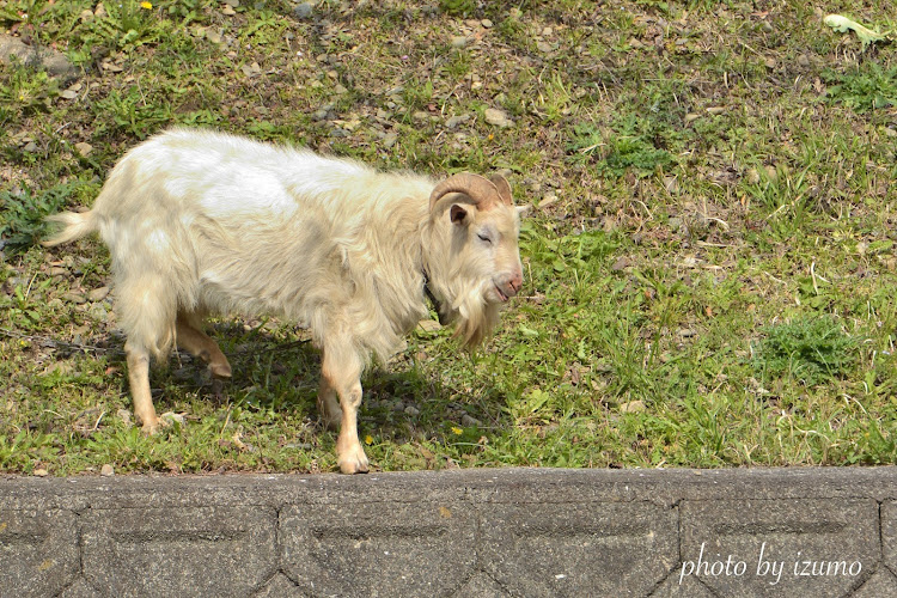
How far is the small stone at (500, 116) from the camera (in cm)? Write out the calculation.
Endpoints: (484, 114), (513, 122)
True span ~ 23.7 cm
Apparent span = sqrt((513 - 484)**2 + (122 - 114)**2) = 30 px
Focal length ~ 2080 px
Depth = focal length * true span / apparent span = 2080 * 23.7 / 30 = 1643.2 cm
